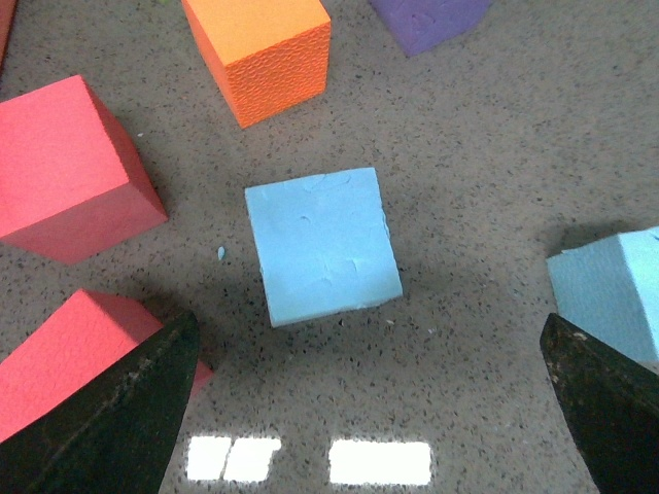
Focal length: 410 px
> Is the gripper's aim off the red cube near (78, 195) by no more than 5.1 centimeters?
No
> Left/right offset of the marked blue block near (319, 225) with respect to the end effector (cm)?
1.4 centimeters left
> sideways and vertical correction to aim the gripper at the purple cube near (419, 25) (cm)?
4.6 centimeters right, then 6.3 centimeters up
> how much further forward from the gripper tips to the red cube near (78, 195)
(Unit: cm)
About 8.4 centimeters
> What's the camera depth reading for the purple cube near (419, 25) (cm)?
About 25.2 centimeters
> please estimate depth for the marked blue block near (319, 225)
(Unit: cm)
About 18.2 centimeters
